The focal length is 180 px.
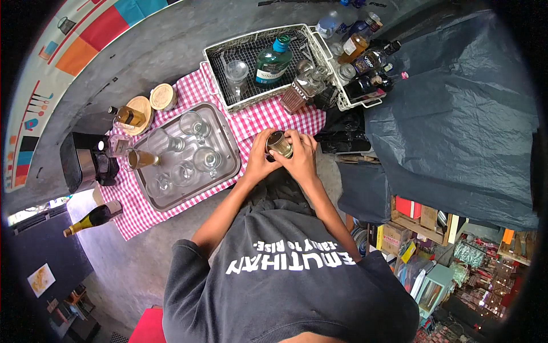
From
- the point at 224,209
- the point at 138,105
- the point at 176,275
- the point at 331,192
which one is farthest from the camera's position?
the point at 331,192

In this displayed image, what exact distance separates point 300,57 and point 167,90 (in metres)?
0.519

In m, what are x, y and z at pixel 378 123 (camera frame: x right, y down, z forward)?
(0.518, -0.242, 0.747)

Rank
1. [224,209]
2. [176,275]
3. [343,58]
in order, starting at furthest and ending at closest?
[343,58], [224,209], [176,275]

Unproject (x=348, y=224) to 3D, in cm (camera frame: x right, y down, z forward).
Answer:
(69.7, 48.7, 150.3)

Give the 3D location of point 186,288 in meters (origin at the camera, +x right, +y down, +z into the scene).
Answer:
(-0.128, 0.169, 0.191)

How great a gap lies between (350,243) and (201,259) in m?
0.342

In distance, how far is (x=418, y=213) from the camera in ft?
2.384

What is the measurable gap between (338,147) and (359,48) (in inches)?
27.11

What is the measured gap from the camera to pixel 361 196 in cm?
111.2

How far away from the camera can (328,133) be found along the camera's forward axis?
1.104m

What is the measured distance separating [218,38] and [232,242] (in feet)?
2.028

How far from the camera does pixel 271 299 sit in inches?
6.94

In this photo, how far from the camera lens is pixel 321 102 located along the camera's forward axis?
1.994 feet

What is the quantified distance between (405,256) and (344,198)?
2.264 ft

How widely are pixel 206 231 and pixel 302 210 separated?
0.258 m

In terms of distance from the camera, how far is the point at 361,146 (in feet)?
3.056

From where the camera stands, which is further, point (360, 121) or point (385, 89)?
point (360, 121)

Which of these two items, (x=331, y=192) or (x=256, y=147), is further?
(x=331, y=192)

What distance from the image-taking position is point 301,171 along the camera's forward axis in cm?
40.6

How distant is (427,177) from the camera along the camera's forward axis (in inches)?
21.46

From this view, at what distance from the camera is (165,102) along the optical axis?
49.4 centimetres

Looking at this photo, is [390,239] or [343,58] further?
[390,239]
